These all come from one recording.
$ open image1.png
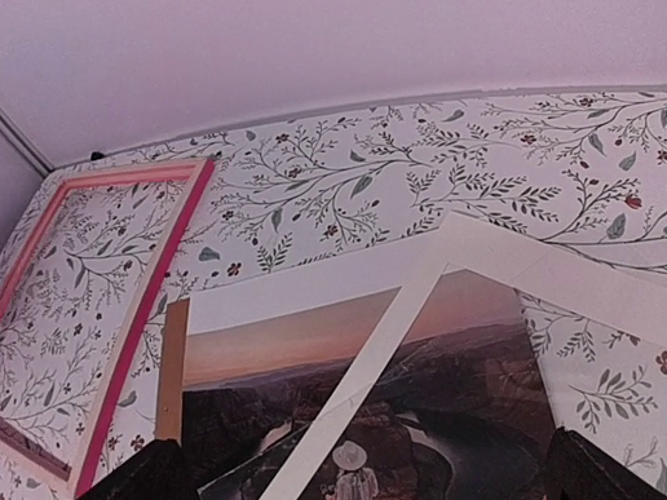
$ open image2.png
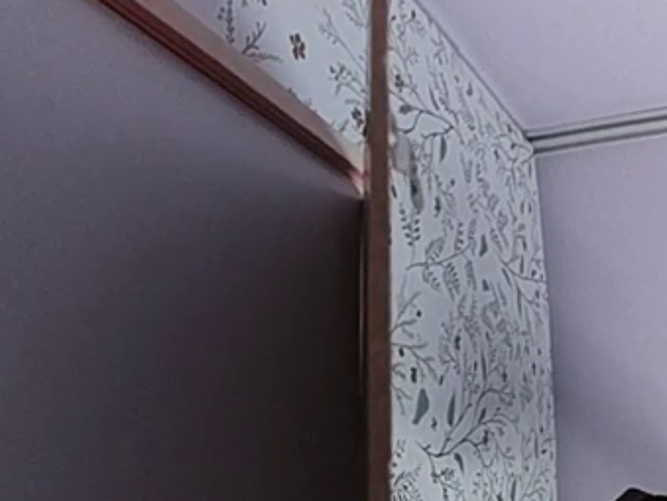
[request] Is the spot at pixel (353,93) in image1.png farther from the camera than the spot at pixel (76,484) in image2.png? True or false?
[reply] true
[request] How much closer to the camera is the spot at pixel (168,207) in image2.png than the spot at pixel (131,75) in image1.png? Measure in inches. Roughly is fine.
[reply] 12 in
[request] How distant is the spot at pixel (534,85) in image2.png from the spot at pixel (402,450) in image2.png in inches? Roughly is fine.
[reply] 22 in
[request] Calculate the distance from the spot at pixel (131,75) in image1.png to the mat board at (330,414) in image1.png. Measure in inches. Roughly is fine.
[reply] 22 in
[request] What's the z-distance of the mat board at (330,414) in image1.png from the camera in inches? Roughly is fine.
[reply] 13 in
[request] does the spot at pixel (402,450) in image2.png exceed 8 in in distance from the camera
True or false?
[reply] true
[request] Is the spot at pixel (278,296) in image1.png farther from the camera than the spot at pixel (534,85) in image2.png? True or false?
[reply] false
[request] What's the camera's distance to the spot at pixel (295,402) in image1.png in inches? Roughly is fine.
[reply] 13 in
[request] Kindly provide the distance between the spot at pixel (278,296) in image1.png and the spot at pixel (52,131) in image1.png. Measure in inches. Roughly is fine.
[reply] 26 in
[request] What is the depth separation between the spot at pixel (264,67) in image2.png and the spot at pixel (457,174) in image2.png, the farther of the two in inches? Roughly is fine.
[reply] 10 in
